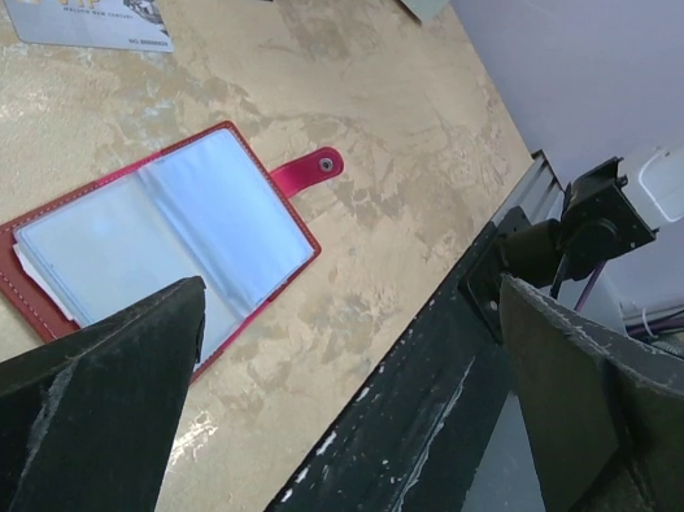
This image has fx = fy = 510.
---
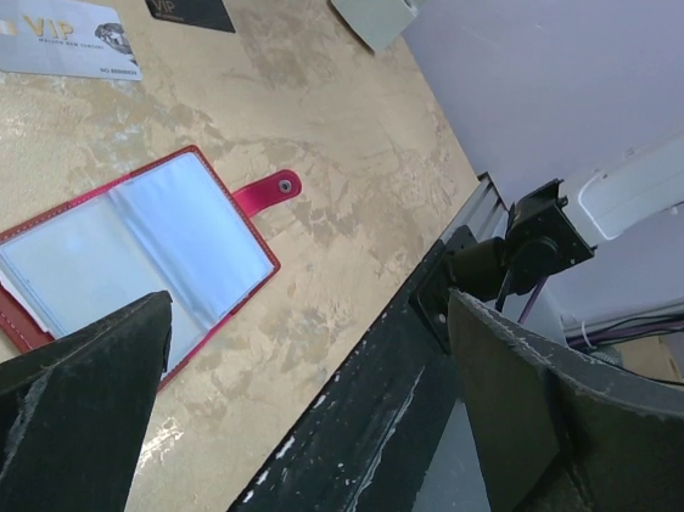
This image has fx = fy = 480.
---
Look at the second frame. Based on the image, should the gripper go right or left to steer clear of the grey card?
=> right
